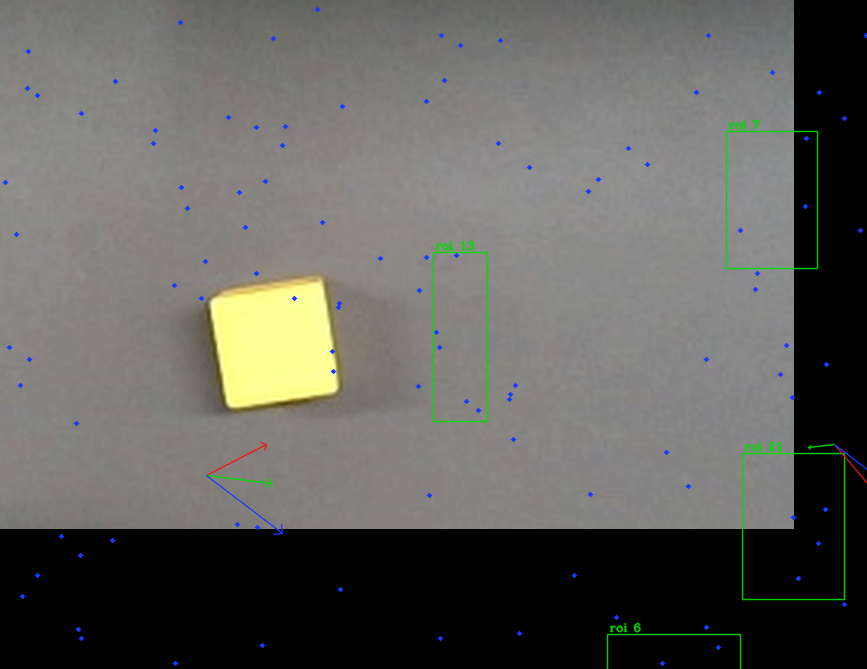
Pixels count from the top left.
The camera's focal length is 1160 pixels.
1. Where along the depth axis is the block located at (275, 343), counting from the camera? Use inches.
20 inches
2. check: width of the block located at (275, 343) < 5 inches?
Yes
